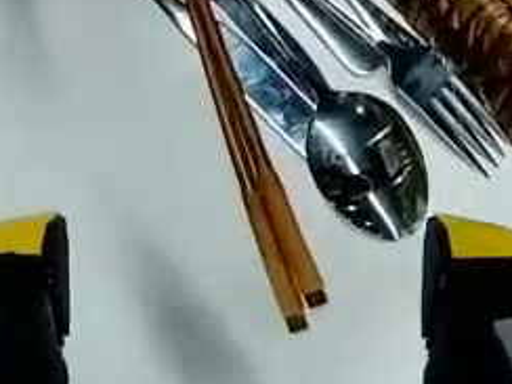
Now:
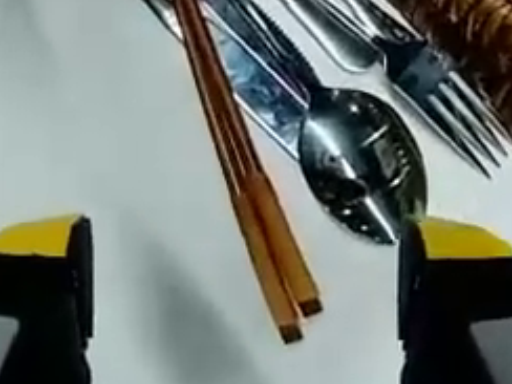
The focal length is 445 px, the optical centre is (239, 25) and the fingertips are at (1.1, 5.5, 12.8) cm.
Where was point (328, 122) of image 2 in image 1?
[335, 123]
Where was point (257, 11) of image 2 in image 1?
[267, 15]
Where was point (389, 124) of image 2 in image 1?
[392, 126]
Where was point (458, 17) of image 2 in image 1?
[460, 24]
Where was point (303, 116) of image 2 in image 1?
[311, 117]
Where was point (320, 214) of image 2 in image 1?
[326, 210]
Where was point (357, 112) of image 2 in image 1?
[363, 113]
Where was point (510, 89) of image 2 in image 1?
[509, 94]
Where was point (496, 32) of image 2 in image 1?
[495, 39]
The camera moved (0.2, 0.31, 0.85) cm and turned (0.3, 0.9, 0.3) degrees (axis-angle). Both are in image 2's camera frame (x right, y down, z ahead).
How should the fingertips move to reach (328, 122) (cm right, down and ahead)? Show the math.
Match in image 1: (335, 123)
Lens distortion: small
With the camera's turn undone = (335, 123) rotated by (-0.3, -0.9, -0.3) degrees = (328, 125)
Shift in y = 125 - 122 = 3 px, too small to triangulate
Depth ≈ 16.8 cm
Right of the camera = (x - centre x) * depth / focal length = (328 - 239) * 16.8 / 445 = 3.4 cm
Down from the camera = (y - centre y) * depth / focal length = (122 - 25) * 16.8 / 445 = 3.7 cm
Offset = (right, down, depth) - fingertips = (3.4, 3.7, 16.8) - (1.1, 5.5, 12.8) = (2.3, -1.8, 4.0) cm
If I closed now, would that point be between the fingertips? no
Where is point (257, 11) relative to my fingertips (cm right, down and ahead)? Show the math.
Match in image 1: (267, 15)
Lens distortion: small
With the camera's turn undone = (267, 15) rotated by (-0.3, -0.9, -0.3) degrees = (260, 17)
Shift in y = 17 - 11 = 6 px, too small to triangulate
Depth ≈ 21.1 cm
Right of the camera = (x - centre x) * depth / focal length = (257 - 239) * 21.1 / 445 = 0.9 cm
Down from the camera = (y - centre y) * depth / focal length = (11 - 25) * 21.1 / 445 = -0.7 cm
Offset = (right, down, depth) - fingertips = (0.9, -0.7, 21.1) - (1.1, 5.5, 12.8) = (-0.2, -6.2, 8.3) cm
If I closed now, would that point be between the fingertips? no
